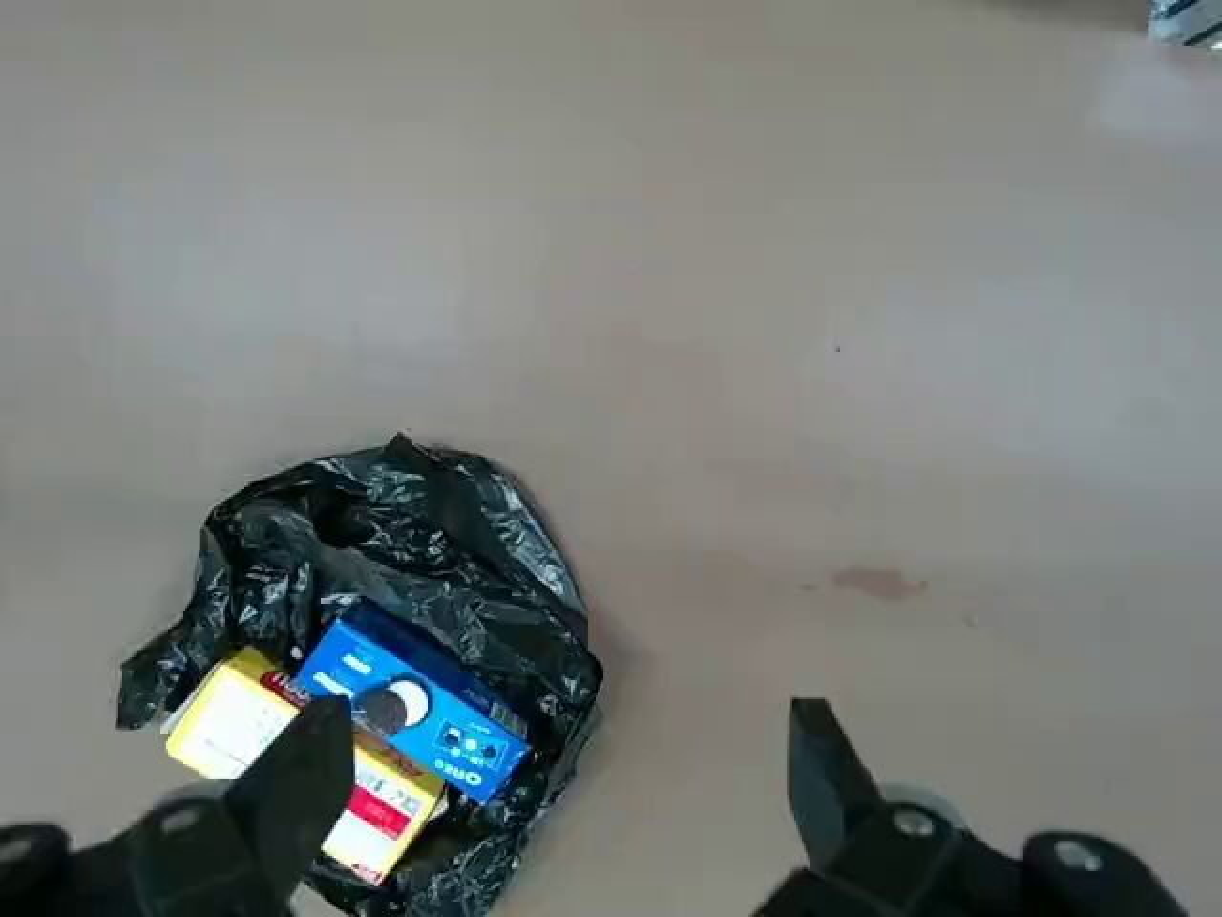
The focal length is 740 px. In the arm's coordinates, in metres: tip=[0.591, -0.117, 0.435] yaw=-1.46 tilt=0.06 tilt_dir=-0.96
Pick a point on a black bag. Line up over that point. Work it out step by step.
Black bag: pixel (438, 547)
Where the gripper would land: (585, 478)
Gap right in the image ≈ -0.101 m
Gap up in the image ≈ -0.037 m
Image right, in the arm's axes = (cos(yaw), sin(yaw)) = (cos(-1.46), sin(-1.46)) = (0.111, -0.994)
Image up, in the arm's axes = (-sin(yaw), cos(yaw)) = (0.994, 0.111)
Move = gap right × image right + gap up × image up = -0.101 × (0.111, -0.994) + (-0.037) × (0.994, 0.111) = (-0.048, 0.096) m
New position = tip + move = (0.591, -0.117) + (-0.048, 0.096) = (0.543, -0.021) m
Distance to move = √((-0.048)² + 0.096²) = 0.107 m
Lined up to begin with (within 0.02 m)? 0.107 ≥ 0.02, so no
